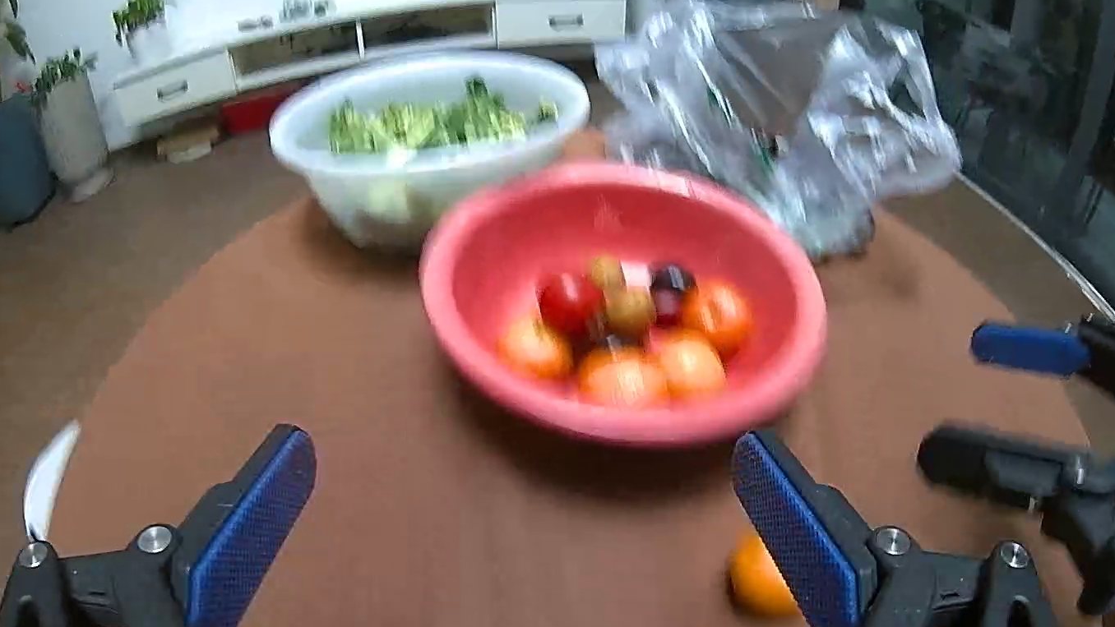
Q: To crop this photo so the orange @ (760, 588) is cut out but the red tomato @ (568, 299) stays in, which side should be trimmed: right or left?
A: right
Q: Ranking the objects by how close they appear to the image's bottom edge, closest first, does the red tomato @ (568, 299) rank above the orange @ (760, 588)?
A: no
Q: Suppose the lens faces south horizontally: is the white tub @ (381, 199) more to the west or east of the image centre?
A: east
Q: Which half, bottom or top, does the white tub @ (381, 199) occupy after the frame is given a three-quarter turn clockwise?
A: bottom
